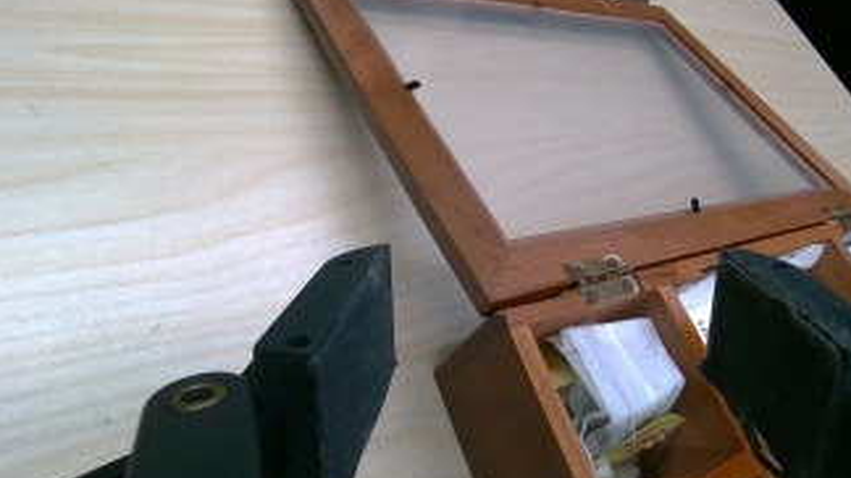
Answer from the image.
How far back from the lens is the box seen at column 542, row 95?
0.283 meters
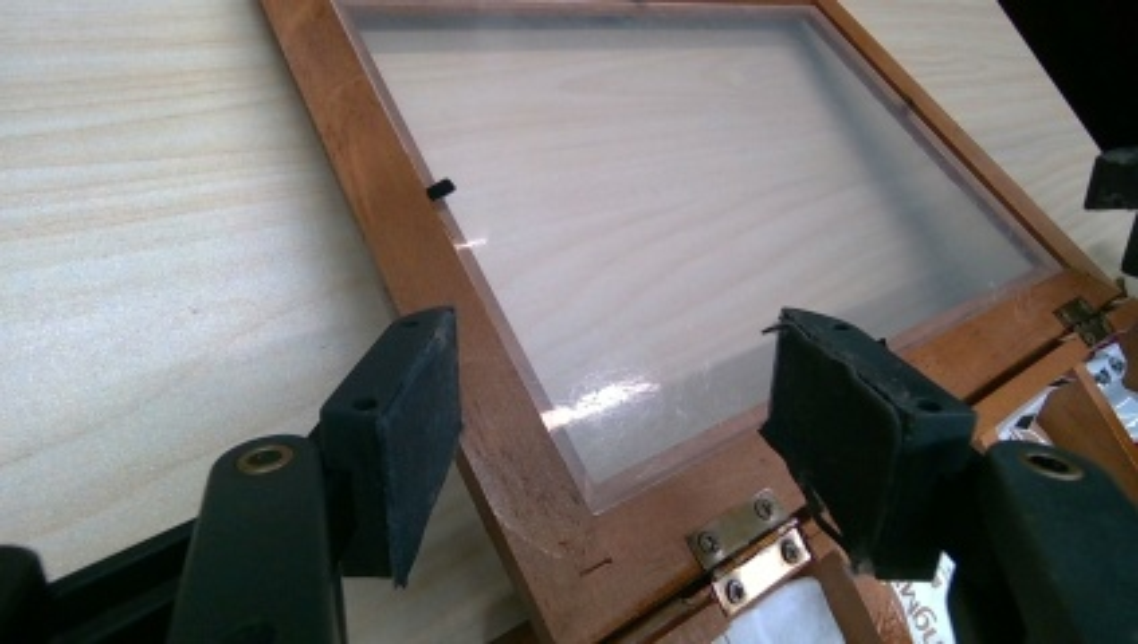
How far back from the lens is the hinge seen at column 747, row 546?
0.113 meters
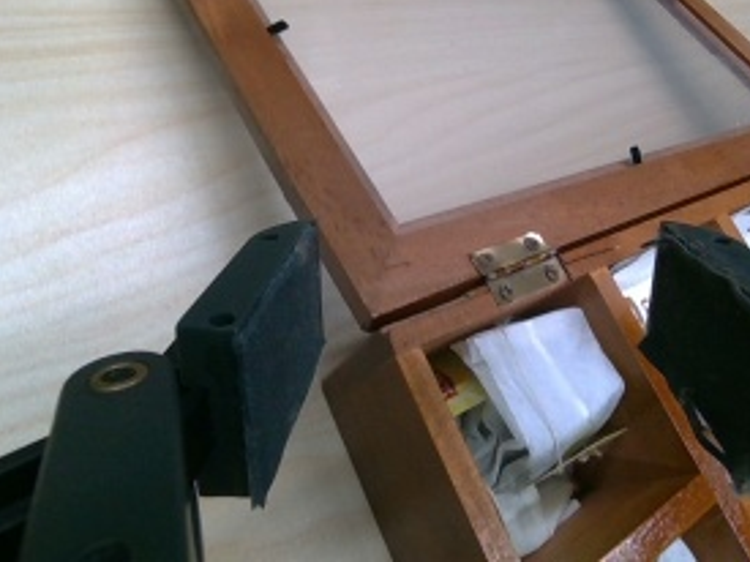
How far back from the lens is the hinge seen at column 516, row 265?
0.150 meters
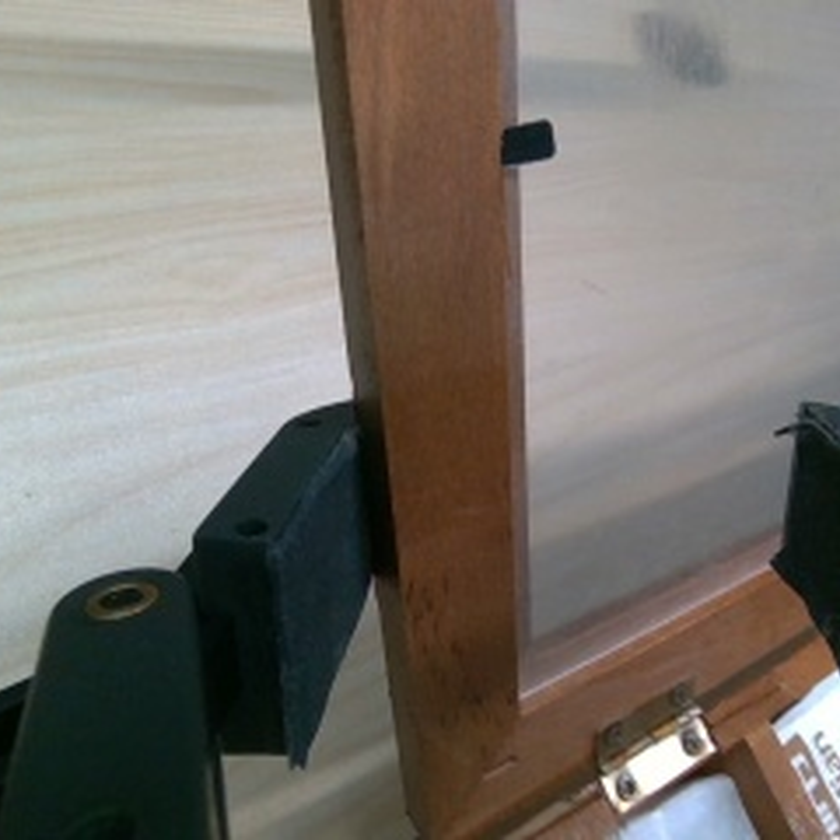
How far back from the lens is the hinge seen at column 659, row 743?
0.135 meters
